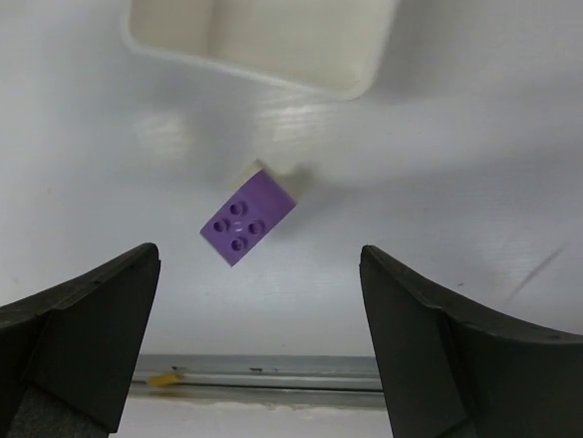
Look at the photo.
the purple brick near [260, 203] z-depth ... 0.23 m.
